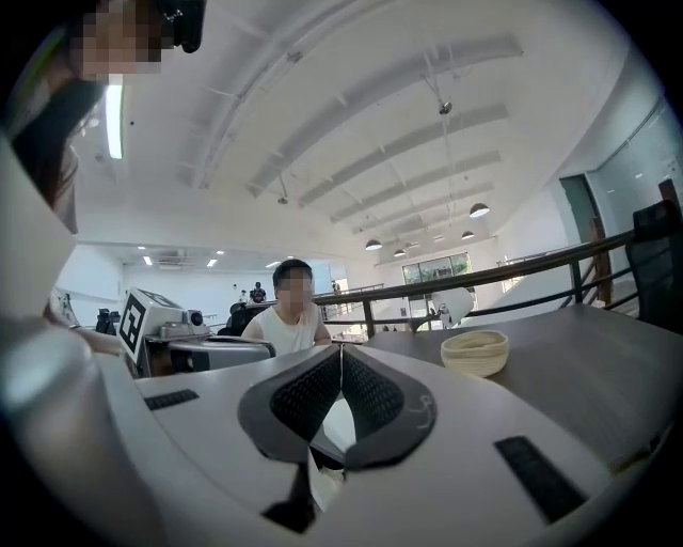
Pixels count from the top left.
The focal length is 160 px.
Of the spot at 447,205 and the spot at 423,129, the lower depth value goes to the spot at 423,129.
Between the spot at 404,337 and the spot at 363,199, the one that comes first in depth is the spot at 404,337.
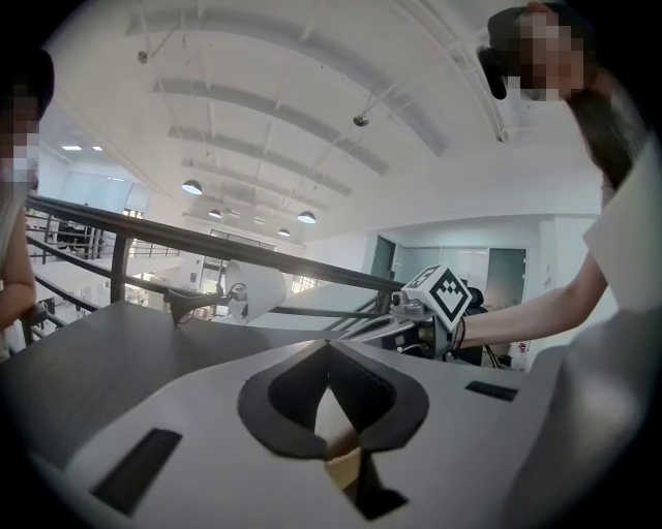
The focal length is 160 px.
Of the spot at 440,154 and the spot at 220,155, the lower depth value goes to the spot at 440,154.
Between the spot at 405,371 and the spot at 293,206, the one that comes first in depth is the spot at 405,371.
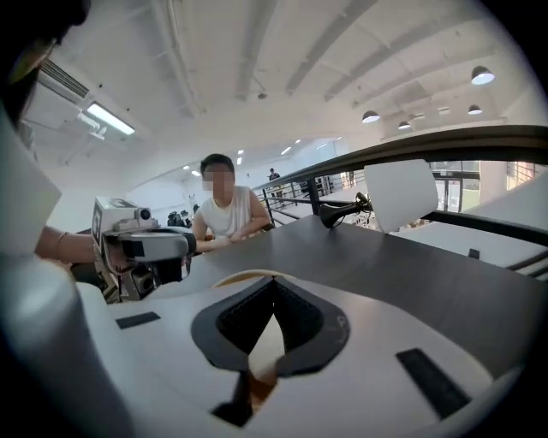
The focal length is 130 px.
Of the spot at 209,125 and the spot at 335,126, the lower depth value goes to the spot at 209,125.
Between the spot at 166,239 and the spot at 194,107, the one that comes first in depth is the spot at 166,239.
